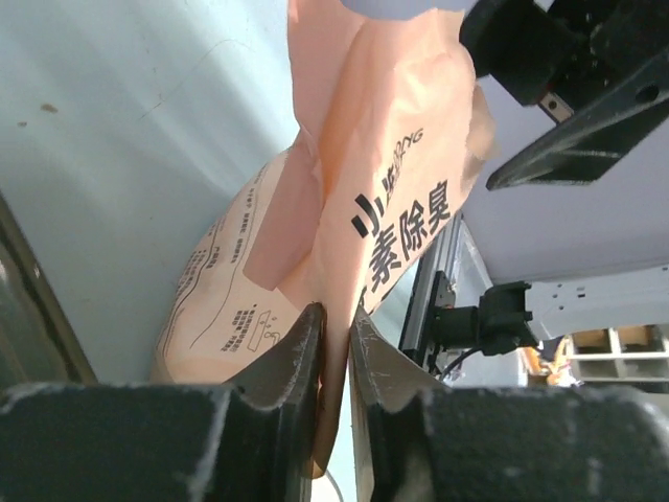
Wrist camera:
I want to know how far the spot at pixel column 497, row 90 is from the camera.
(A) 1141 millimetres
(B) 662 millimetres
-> (B) 662 millimetres
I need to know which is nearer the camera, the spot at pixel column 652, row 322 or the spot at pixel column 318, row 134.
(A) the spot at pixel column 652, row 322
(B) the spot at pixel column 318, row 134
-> (B) the spot at pixel column 318, row 134
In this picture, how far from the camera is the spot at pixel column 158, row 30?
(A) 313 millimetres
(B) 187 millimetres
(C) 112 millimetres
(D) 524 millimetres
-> (A) 313 millimetres
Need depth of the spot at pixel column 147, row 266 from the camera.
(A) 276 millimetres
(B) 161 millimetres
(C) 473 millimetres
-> (A) 276 millimetres
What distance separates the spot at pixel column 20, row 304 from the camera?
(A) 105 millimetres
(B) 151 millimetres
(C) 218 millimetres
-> (B) 151 millimetres
